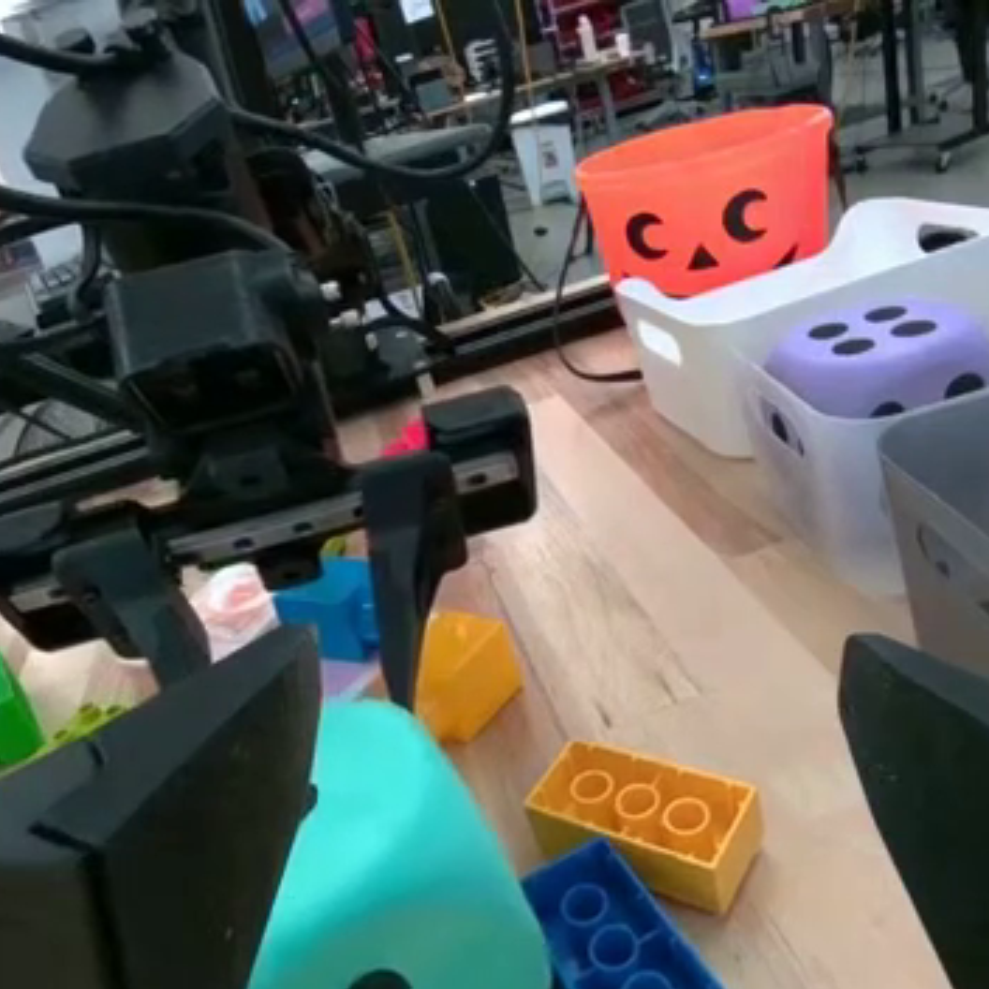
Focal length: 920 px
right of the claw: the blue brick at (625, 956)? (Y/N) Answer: Y.
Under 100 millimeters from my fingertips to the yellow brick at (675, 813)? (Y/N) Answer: N.
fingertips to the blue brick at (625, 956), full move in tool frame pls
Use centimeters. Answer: 2.1 centimeters right, 13.2 centimeters down and 8.2 centimeters forward.
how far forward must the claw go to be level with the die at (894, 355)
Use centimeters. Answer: Approx. 26.6 centimeters.
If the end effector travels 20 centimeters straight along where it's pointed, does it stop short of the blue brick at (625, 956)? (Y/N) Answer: N.
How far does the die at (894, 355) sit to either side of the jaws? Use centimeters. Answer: 14.5 centimeters right.
